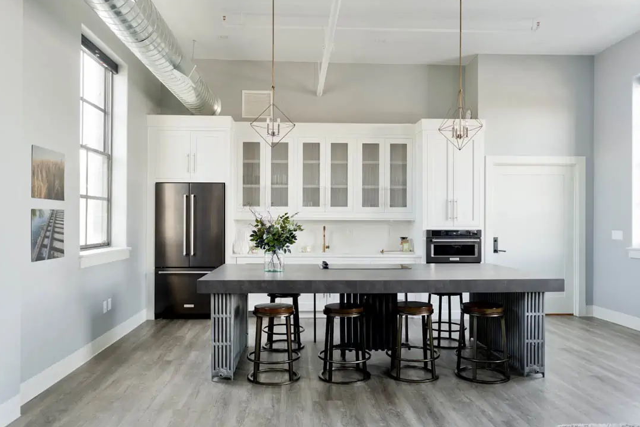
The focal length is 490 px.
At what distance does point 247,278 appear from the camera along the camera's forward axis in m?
3.68

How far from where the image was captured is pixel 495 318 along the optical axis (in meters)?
4.42

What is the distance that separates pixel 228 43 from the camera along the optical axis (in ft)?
20.4

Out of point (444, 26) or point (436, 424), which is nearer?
point (436, 424)

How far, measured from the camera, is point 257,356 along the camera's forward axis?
3749mm

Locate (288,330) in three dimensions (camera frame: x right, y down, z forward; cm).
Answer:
(-24, 89, 374)

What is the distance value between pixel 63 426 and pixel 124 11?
2.71m

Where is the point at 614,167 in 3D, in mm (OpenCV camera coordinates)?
(3638, -574, 6149)

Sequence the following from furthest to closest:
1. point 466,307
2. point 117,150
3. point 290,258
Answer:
1. point 290,258
2. point 117,150
3. point 466,307

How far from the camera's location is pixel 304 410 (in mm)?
3186

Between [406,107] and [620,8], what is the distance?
2720mm

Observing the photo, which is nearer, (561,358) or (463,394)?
(463,394)

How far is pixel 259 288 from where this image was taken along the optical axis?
357 centimetres

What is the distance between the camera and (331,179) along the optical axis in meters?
6.65

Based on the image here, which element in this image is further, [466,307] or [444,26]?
[444,26]

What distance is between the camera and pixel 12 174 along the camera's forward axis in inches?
117

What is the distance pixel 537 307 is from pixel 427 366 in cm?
101

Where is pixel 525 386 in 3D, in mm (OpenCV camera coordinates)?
(1526, 1288, 3666)

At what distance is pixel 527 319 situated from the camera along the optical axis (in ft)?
12.7

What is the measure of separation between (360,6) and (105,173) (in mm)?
3191

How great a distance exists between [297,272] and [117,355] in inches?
75.2

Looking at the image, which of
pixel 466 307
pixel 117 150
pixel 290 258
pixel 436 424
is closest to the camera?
pixel 436 424

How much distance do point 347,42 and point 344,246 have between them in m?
2.72
